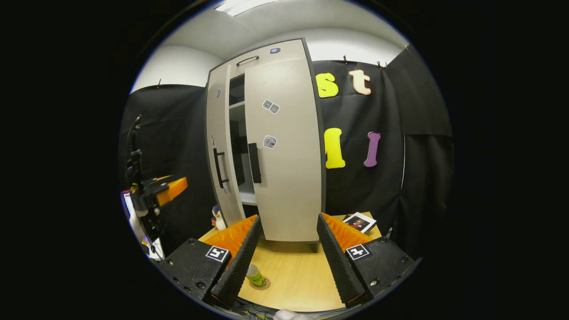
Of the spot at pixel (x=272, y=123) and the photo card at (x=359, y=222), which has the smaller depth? The spot at pixel (x=272, y=123)
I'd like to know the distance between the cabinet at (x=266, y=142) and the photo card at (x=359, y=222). Approx. 61.7 centimeters
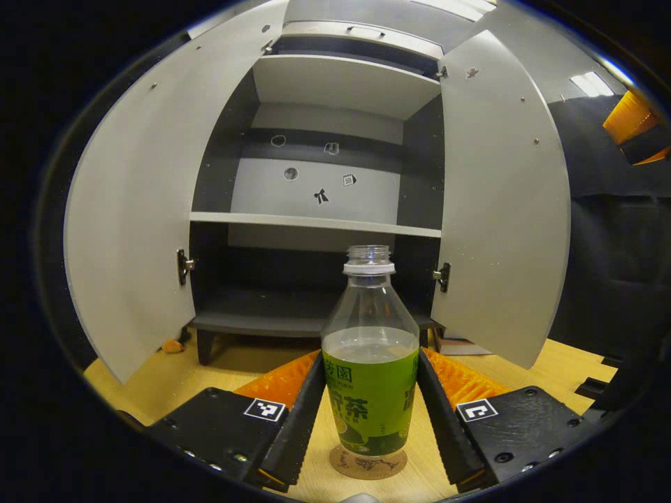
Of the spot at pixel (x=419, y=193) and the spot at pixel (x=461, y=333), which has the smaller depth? The spot at pixel (x=461, y=333)
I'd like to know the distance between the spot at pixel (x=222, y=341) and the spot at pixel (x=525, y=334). Approx. 61.1 centimeters
